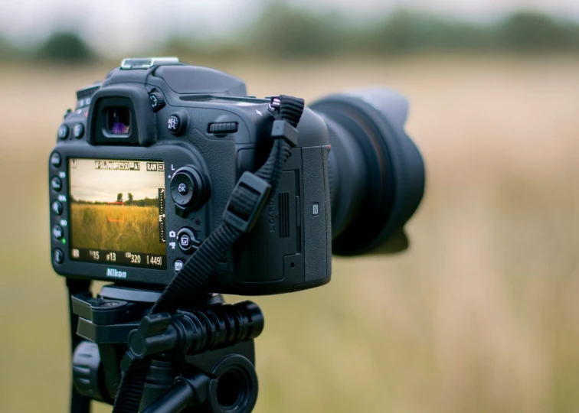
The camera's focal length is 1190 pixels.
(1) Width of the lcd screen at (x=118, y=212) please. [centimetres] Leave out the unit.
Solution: 5.3
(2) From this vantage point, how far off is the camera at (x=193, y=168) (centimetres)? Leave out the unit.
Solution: 51.5
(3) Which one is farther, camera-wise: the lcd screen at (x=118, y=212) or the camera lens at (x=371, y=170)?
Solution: camera lens
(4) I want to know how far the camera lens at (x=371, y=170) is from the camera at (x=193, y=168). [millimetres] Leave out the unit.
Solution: 185
